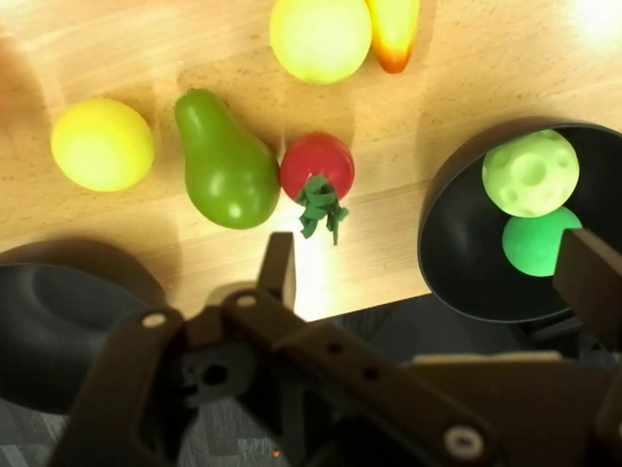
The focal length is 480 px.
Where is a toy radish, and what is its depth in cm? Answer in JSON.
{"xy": [316, 167], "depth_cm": 30.5}
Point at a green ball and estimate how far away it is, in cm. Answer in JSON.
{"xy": [532, 235], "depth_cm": 34.5}
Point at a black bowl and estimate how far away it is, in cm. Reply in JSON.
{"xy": [34, 307], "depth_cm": 41.1}
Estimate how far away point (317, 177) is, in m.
0.30
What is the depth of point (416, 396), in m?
0.08
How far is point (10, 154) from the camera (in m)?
0.34
